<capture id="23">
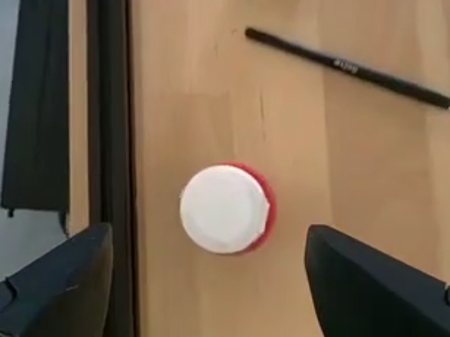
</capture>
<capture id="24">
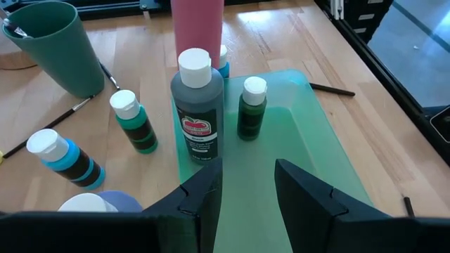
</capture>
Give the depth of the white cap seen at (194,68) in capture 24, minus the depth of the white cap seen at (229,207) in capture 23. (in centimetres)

3.6cm

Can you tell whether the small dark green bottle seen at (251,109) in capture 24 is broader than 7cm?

No

